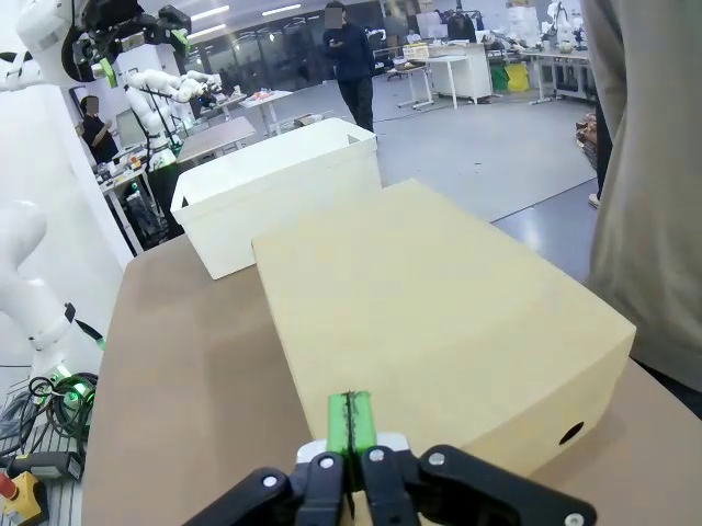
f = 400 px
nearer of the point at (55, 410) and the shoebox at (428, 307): the shoebox at (428, 307)
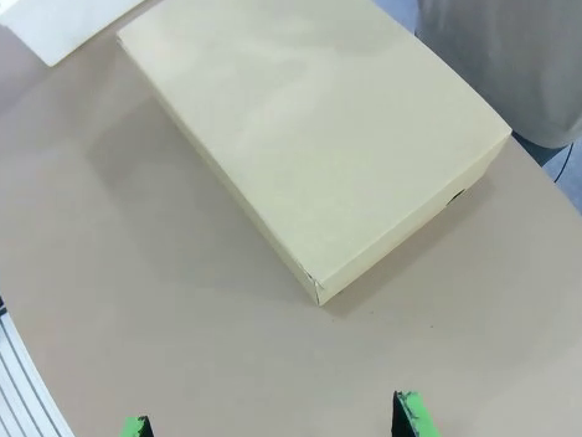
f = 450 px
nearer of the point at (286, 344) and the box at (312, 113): the box at (312, 113)
